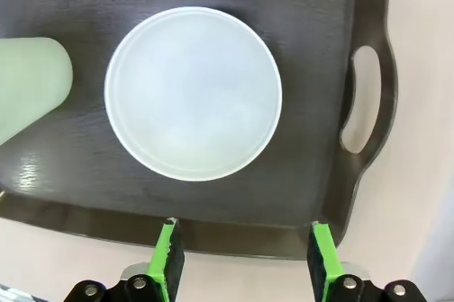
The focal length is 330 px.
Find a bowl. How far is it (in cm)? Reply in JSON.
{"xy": [193, 92], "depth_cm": 24.5}
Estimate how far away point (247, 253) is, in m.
0.281
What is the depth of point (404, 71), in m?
0.243
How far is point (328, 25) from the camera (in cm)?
23.1
